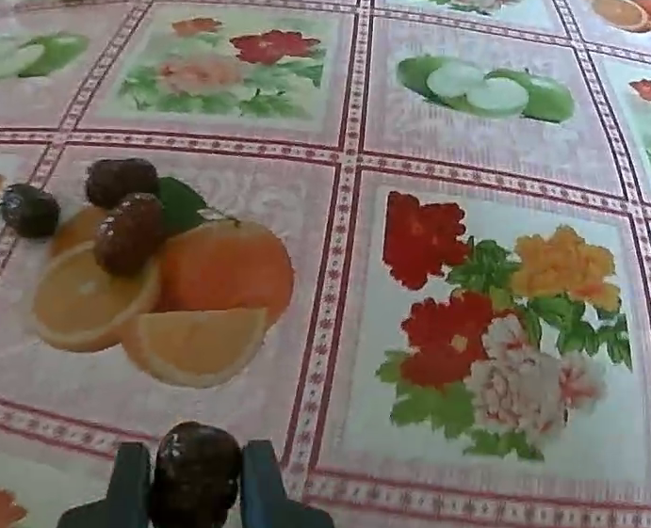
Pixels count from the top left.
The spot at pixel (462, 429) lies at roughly 158 mm from the camera.
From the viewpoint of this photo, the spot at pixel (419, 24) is 282 mm away.
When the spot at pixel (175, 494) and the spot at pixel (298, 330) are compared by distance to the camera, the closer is the spot at pixel (175, 494).
